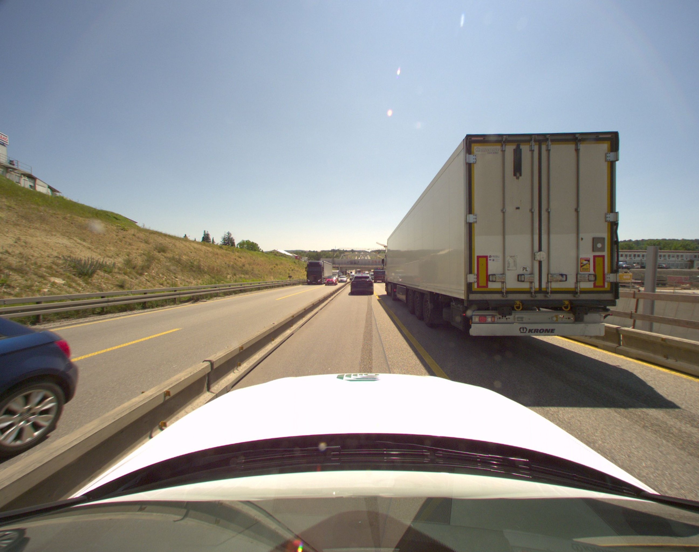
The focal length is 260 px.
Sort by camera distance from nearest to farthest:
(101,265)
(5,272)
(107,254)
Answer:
(5,272) → (101,265) → (107,254)

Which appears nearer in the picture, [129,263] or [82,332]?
[82,332]

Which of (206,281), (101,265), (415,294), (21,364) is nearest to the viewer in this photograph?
(21,364)

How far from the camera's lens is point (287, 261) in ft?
242

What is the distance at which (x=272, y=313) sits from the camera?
10.5 metres

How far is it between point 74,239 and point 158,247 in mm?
7230

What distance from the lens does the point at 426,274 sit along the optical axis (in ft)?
24.5

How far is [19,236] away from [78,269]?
3.40 metres

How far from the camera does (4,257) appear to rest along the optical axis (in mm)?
12115

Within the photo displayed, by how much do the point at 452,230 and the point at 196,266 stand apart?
27.2 meters

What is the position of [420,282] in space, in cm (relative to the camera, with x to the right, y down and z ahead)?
(206, 23, 811)

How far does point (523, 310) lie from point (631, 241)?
211 centimetres

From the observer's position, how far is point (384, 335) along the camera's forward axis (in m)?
6.51

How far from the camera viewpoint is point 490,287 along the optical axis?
418cm

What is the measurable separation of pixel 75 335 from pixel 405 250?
382 inches

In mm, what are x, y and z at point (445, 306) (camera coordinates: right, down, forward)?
(2354, 826, 6727)

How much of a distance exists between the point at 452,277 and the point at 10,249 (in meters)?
20.3

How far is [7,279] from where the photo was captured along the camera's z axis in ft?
35.9

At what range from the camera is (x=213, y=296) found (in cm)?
1784

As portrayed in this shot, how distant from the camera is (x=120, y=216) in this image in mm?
42980

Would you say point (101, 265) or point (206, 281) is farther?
point (206, 281)

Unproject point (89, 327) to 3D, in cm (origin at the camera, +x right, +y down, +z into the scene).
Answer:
(-297, 58, 294)

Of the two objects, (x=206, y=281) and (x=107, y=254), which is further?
(x=206, y=281)
